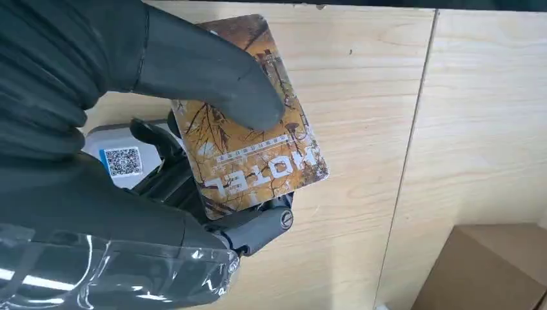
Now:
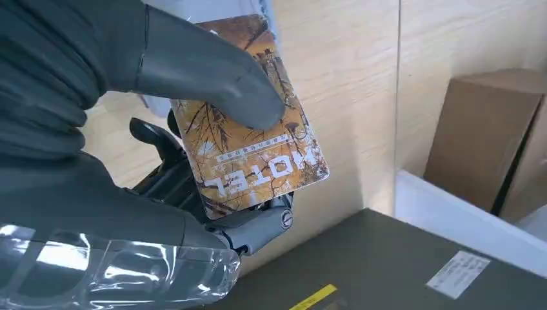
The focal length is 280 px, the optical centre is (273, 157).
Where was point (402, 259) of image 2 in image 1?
out of view
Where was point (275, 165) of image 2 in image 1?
moved
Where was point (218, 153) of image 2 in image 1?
moved
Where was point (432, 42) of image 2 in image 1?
[437, 192]
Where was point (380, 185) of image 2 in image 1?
out of view
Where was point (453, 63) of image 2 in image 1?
[458, 212]
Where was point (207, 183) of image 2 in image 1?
moved
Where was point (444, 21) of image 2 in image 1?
[453, 174]
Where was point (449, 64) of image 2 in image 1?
[454, 212]
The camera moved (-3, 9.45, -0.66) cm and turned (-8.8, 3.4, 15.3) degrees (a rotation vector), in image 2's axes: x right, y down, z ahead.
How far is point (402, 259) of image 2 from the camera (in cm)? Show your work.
Match in image 1: out of view, so can't triangulate
Estimated depth ≈ 30.6 cm
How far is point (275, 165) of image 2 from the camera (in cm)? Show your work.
Match in image 1: it moved, so can't triangulate
Estimated depth ≈ 12.4 cm
